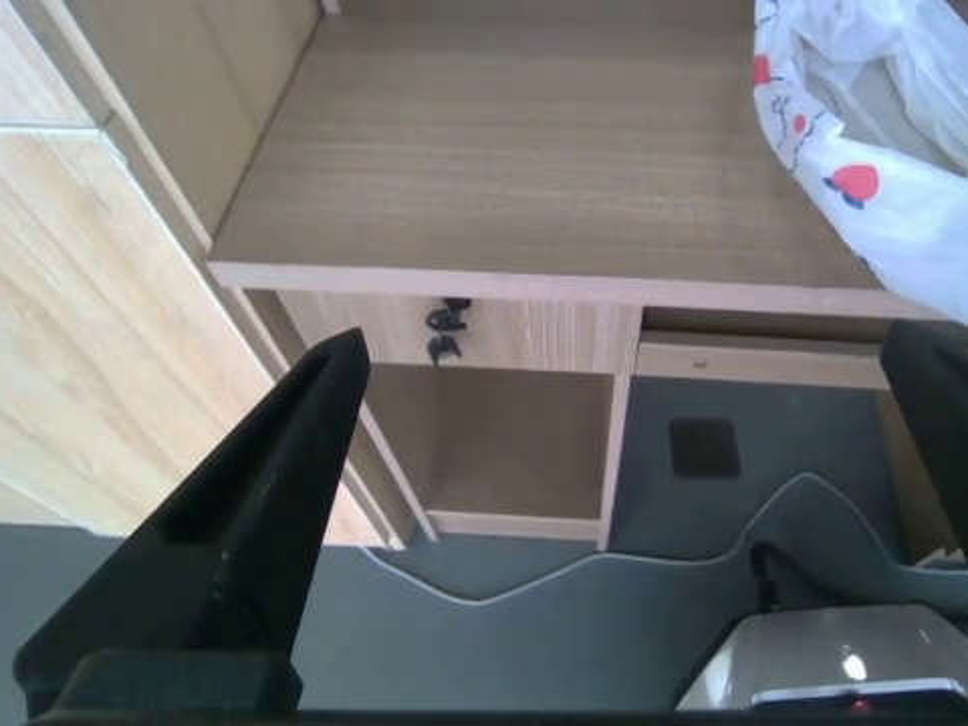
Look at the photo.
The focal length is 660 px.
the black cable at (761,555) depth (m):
1.06
